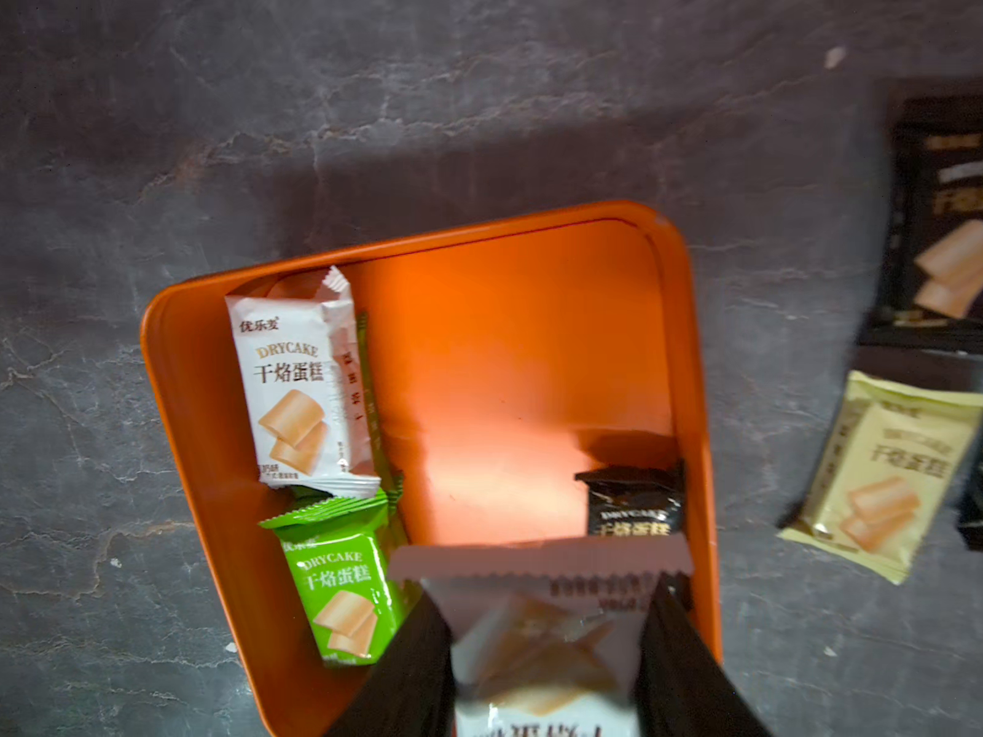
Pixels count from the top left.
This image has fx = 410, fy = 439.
Question: In a mirrored, selfie-style preview of this shot, which way from the green packet near column 341, row 535 is the pale yellow packet near column 902, row 433: left or right?
Answer: left

Question: Starting your eye at the pale yellow packet near column 902, row 433 in the image and moving it to the white packet near column 296, row 341, does your gaze move right or left?
Answer: left

